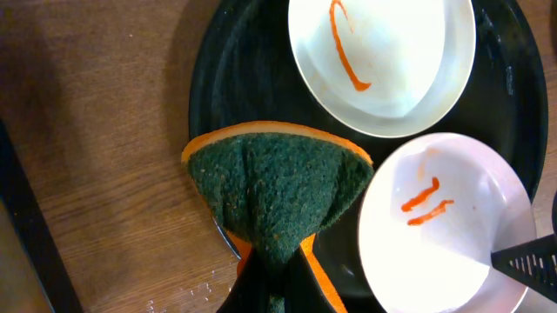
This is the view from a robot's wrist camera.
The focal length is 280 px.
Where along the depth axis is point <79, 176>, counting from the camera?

21 centimeters

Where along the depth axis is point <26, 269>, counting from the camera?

20 centimeters

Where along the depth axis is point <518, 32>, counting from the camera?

29 centimeters

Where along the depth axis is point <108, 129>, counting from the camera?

21 centimeters

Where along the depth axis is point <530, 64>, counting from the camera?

30 centimeters

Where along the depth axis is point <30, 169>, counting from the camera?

20 centimeters

